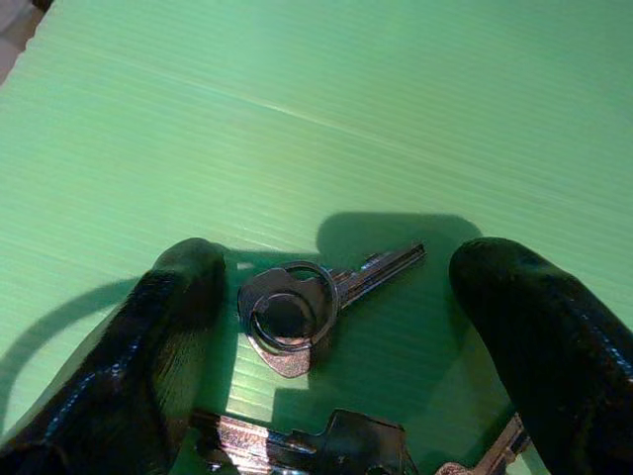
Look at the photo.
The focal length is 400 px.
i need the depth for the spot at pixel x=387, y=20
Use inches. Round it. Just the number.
5
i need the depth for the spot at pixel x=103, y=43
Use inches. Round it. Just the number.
5
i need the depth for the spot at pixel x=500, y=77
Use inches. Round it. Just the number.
5
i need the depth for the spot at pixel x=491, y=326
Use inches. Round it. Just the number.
3
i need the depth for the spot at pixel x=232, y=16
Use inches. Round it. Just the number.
5
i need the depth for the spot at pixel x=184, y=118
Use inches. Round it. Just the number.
5
